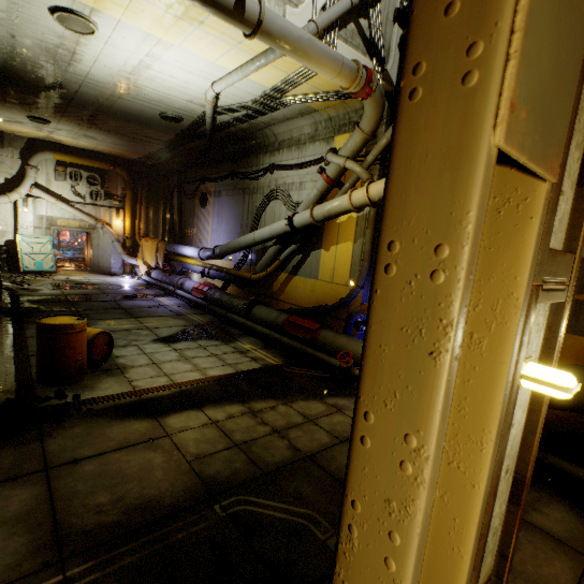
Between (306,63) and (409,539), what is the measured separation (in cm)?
790

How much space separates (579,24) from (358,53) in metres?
8.61

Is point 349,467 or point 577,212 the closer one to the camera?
point 349,467

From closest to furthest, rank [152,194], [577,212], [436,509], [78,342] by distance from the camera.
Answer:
[436,509], [577,212], [78,342], [152,194]

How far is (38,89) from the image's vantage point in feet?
37.7

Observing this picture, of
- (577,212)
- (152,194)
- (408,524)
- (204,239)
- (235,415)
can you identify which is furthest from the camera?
(152,194)

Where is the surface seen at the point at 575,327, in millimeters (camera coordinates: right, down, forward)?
(5130, 654, 6106)

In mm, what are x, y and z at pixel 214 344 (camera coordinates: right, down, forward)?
(-2215, 1499, 9847)

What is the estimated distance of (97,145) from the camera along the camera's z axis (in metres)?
18.7

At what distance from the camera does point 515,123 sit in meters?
0.77

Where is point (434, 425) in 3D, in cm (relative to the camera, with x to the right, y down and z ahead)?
(35, 33, 82)

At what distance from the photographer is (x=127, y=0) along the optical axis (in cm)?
647

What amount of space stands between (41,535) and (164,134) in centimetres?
1531

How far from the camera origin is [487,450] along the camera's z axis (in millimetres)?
1131

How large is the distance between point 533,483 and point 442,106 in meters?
6.06

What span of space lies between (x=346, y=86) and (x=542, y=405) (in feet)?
25.9

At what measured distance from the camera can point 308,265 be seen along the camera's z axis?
11.7 m

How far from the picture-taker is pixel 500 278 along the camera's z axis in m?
1.10

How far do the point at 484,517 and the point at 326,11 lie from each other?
28.4 ft

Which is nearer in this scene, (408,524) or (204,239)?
(408,524)

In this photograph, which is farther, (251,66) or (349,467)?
(251,66)

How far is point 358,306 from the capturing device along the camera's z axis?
30.1ft

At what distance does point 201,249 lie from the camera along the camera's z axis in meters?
15.5
